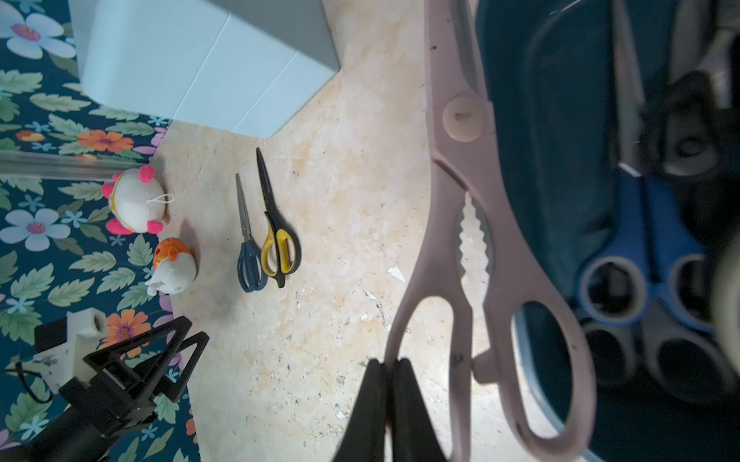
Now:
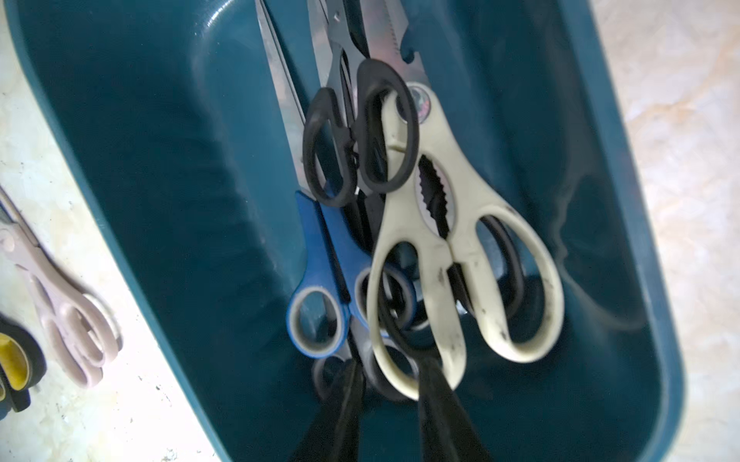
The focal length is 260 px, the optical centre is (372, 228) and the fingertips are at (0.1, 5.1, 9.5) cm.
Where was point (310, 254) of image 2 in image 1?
[622, 226]
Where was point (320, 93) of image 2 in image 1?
[690, 77]
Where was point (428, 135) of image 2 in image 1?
out of view
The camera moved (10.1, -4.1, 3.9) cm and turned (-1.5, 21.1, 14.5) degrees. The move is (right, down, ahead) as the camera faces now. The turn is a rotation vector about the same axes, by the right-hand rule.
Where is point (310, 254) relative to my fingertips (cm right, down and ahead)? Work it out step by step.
Match in image 1: (622, 226)
Lens distortion: small
With the camera's turn undone = (622, 226) rotated by (1.5, -21.1, -14.5) degrees = (475, 182)
Parallax in x = 475 − 310 = 165 px
Pixels from centre = 475 − 372 = 103 px
Depth = (focal length × move right − pixels from centre × move ahead) ÷ parallax = (260 × 10.1 − 103 × 3.9) ÷ 165 = (2626 − 401.7) ÷ 165 = 2224.3 ÷ 165 = 13.5 cm
Right of the camera = (x − centre x) × depth ÷ focal length = (310 − 372) × 13.5 ÷ 260 = -3.2 cm
Down from the camera = (y − centre y) × depth ÷ focal length = (254 − 228) × 13.5 ÷ 260 = 1.4 cm
From the fingertips = (right, down, depth) − fingertips = (-3.2, 1.4, 13.5) − (0.1, 5.1, 9.5) = (-3.3, -3.7, 4.0) cm
Would the fingertips close on that exact spot? no
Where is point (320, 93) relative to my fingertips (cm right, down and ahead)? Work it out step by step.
Match in image 1: (690, 77)
Lens distortion: small
With the camera's turn undone = (690, 77) rotated by (1.5, -21.1, -14.5) degrees = (491, 62)
Parallax in x = 491 − 320 = 171 px
Pixels from centre = 491 − 372 = 119 px
Depth = (focal length × move right − pixels from centre × move ahead) ÷ parallax = (260 × 10.1 − 119 × 3.9) ÷ 171 = (2626 − 464.1) ÷ 171 = 2161.9 ÷ 171 = 12.6 cm
Right of the camera ≈ -2.6 cm
Down from the camera ≈ -6.2 cm
From the fingertips = (right, down, depth) − fingertips = (-2.6, -6.2, 12.6) − (0.1, 5.1, 9.5) = (-2.7, -11.3, 3.1) cm
Would the fingertips close on that exact spot? no
